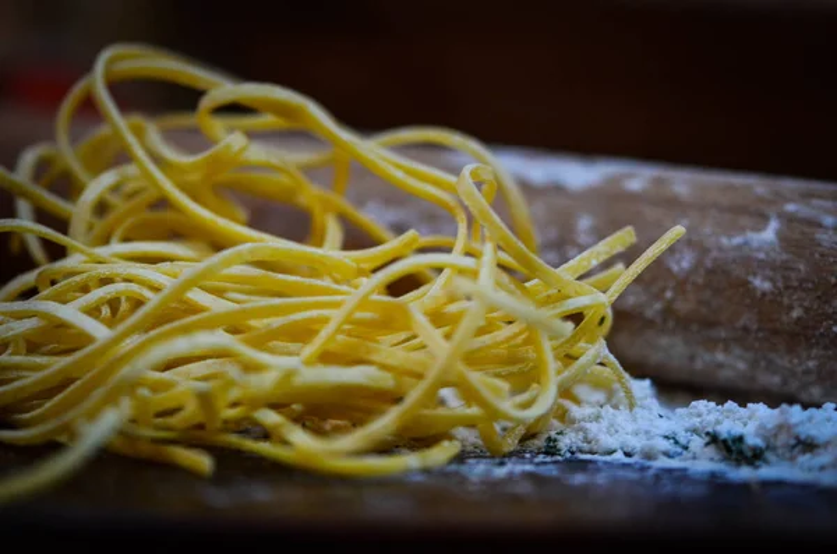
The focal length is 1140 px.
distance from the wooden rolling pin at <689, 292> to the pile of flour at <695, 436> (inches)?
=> approximately 2.2in
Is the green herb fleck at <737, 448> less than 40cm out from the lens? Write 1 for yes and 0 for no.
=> 1
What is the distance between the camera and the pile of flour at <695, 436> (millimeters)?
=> approximately 207mm
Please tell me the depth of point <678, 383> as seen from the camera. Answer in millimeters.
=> approximately 259mm
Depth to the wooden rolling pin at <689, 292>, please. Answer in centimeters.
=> approximately 25.5cm
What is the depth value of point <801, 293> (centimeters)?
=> approximately 24.1cm
